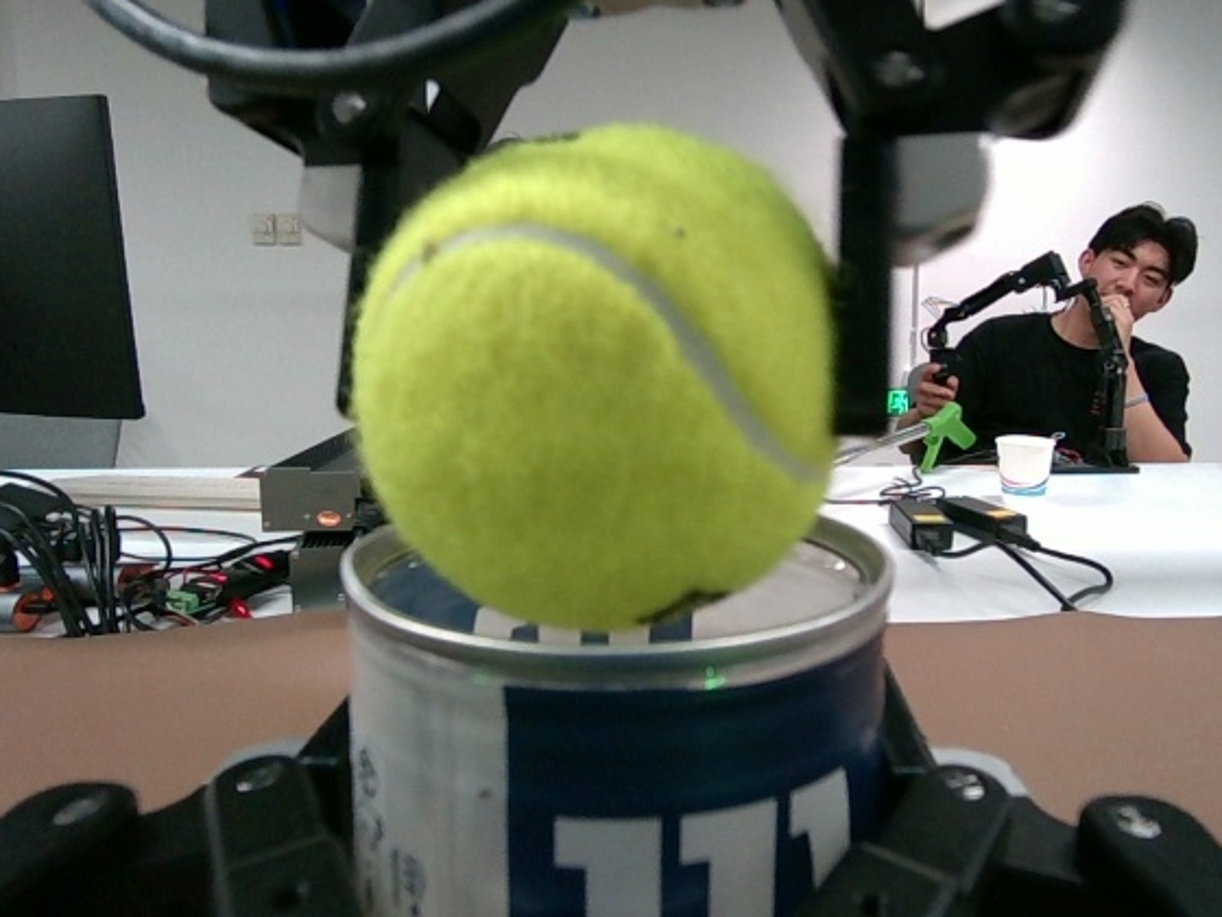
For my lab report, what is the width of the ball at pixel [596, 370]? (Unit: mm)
52mm
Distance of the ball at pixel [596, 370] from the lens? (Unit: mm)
79mm
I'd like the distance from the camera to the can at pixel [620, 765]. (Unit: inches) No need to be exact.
3in
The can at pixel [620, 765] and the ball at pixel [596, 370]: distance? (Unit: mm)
42mm
